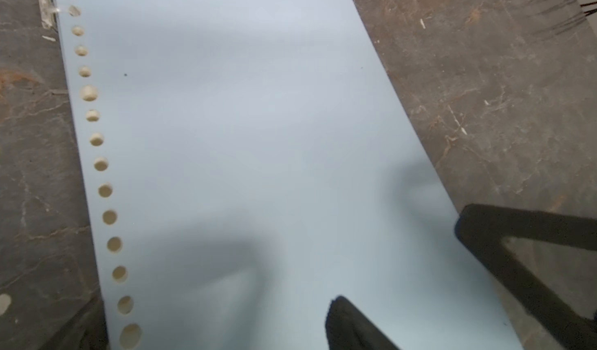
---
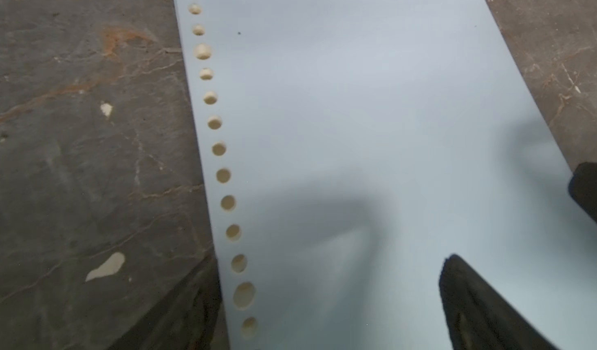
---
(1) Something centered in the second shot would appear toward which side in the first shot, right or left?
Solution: left
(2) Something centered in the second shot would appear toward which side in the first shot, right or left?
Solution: left
